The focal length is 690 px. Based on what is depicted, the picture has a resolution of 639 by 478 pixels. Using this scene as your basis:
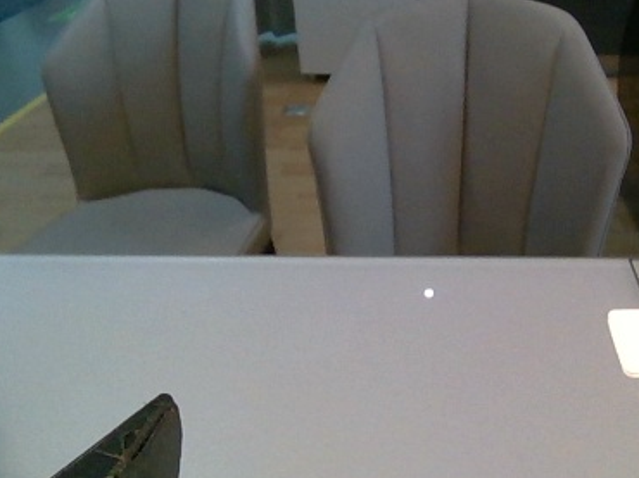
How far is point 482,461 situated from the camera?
0.52 m

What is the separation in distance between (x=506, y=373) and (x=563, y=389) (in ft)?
0.17

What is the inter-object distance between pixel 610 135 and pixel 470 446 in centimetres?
53.4

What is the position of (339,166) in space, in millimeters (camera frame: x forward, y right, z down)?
(986, 30, -102)

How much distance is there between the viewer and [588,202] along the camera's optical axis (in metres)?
0.92

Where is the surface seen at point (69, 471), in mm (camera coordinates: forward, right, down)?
(84, -29, 28)

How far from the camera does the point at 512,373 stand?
23.93 inches

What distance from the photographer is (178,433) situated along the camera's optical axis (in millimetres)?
102

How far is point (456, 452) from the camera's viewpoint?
1.740ft

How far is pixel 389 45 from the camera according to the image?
3.282 ft

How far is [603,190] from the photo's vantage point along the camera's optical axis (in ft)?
2.96

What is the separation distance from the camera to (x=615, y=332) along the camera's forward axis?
0.64 m

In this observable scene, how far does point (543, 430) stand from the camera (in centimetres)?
54.3

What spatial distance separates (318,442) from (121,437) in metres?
0.49

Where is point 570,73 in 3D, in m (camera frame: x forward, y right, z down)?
(0.940, 0.353, -0.234)
